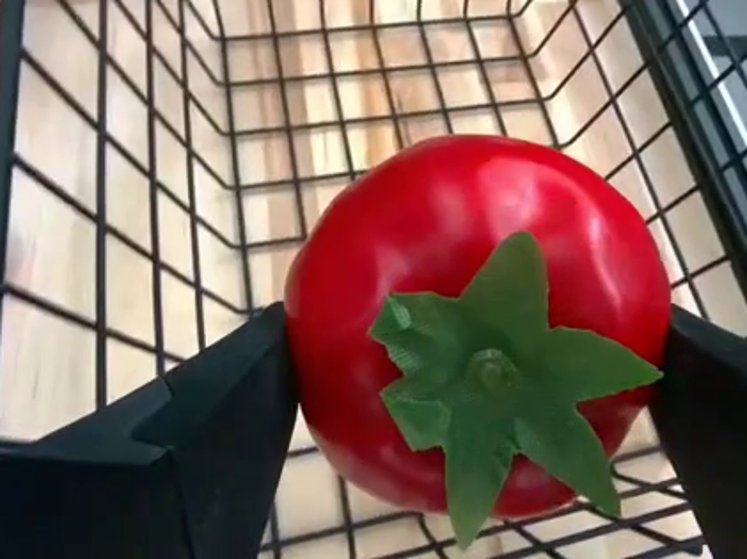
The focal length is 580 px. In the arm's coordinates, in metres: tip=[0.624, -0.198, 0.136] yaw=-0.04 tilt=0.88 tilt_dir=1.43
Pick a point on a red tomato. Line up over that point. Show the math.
Red tomato: at (478, 329)
Going straight down, the gripper lands at: (486, 334)
Error right in the image ~ -0.007 m
Error up in the image ~ -0.009 m
Image right, in the arm's axes = (cos(yaw), sin(yaw)) = (cos(-0.04), sin(-0.04)) = (0.999, -0.040)
Image up, in the arm's axes = (-sin(yaw), cos(yaw)) = (0.040, 0.999)
Move = error right * image right + error up * image up = -0.007 * (0.999, -0.040) + (-0.009) * (0.040, 0.999) = (-0.007, -0.009) m
New position = tip + move = (0.624, -0.198) + (-0.007, -0.009) = (0.617, -0.207) m
Distance to move = sqrt((-0.007)**2 + (-0.009)**2) = 0.011 m
Already lined up (within 0.02 m)? 0.011 < 0.02, so yes
